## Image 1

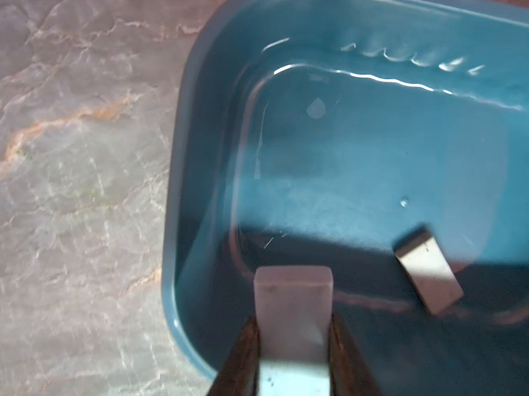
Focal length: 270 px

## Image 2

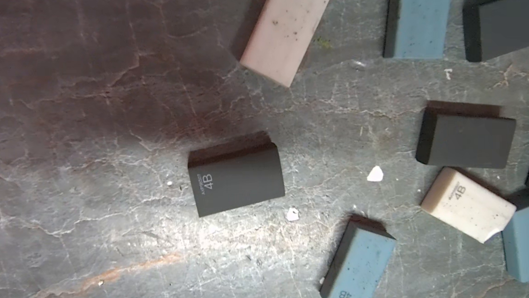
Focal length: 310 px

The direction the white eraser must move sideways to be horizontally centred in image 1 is left.
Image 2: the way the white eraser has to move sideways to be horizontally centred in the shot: left.
